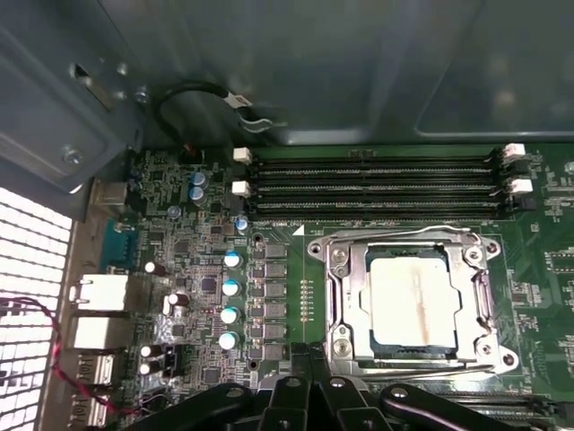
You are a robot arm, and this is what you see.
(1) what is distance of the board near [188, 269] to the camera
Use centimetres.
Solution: Somewhere near 19.6 cm.
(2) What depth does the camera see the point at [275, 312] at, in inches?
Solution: 7.1 in from the camera.
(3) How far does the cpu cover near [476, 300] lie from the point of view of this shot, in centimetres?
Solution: I'd estimate 17.7 cm.
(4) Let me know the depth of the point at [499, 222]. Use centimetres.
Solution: I'd say 19.3 cm.
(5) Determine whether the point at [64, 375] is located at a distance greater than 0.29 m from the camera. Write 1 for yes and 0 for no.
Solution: 0
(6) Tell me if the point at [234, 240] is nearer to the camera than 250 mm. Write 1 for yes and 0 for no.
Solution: 1
